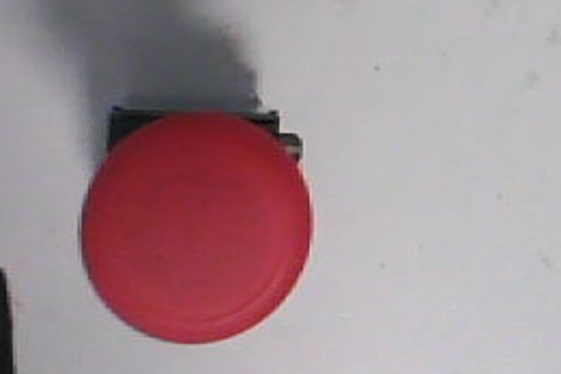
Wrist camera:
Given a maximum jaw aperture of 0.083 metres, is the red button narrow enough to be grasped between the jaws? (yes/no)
yes
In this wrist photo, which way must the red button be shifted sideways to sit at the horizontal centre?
right
